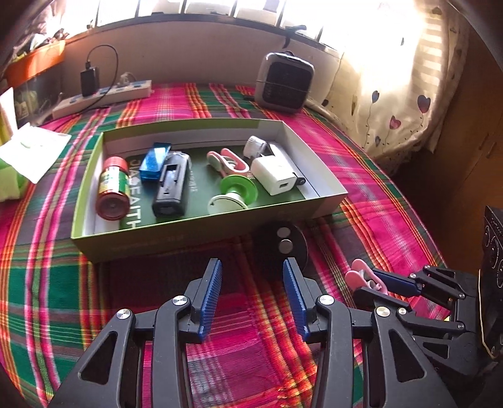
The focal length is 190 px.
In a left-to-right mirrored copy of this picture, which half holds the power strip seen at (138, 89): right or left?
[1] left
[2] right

[2] right

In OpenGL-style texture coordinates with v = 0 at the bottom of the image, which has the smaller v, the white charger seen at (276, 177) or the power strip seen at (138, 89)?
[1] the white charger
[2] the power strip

[1] the white charger

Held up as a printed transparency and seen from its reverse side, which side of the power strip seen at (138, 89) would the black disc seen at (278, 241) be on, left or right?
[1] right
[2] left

[2] left

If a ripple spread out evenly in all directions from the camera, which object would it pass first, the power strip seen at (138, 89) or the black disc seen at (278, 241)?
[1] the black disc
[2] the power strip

[1] the black disc

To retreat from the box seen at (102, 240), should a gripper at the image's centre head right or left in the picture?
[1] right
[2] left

[1] right

